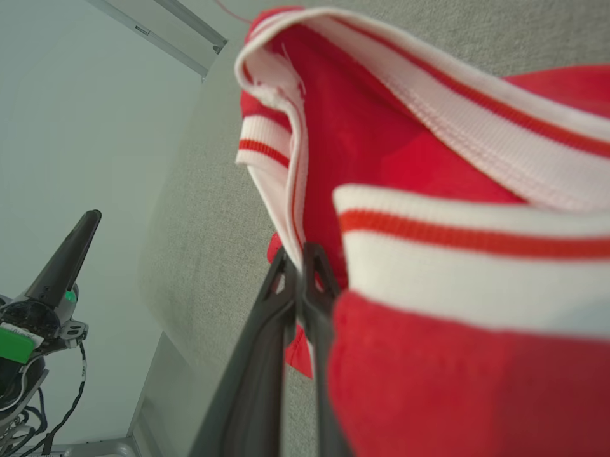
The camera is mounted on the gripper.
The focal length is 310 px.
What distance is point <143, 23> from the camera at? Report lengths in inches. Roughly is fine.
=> Depth: 31in.
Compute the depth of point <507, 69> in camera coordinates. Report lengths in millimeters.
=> Its depth is about 146mm.
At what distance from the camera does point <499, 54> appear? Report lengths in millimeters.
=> That's 151mm.
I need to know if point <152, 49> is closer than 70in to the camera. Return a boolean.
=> True
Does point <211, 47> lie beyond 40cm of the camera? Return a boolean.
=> True
